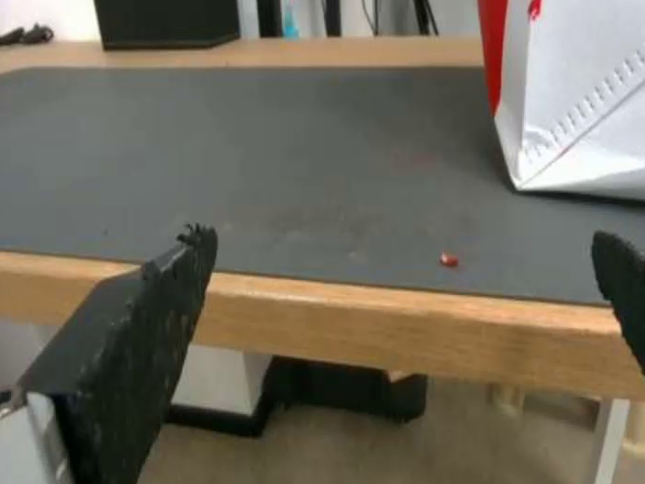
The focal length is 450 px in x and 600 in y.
[INFO] farther of the black tissue box at pixel (164, 5) and the small red scrap at pixel (449, 260): the black tissue box
[INFO] distance from the spot at (217, 23) to the mat at pixel (248, 159): 52.6 cm
[INFO] the spot at (365, 55) observed depth: 63.0 cm
[INFO] the mat at pixel (248, 159) depth value: 34.4 cm
[INFO] the spot at (143, 240) depth (from camera): 26.5 cm
[INFO] farther of the spot at (217, 23) and the spot at (384, 341): the spot at (217, 23)
[INFO] depth reading for the spot at (393, 342): 20.8 cm
[INFO] camera depth of the spot at (548, 463): 103.3 cm
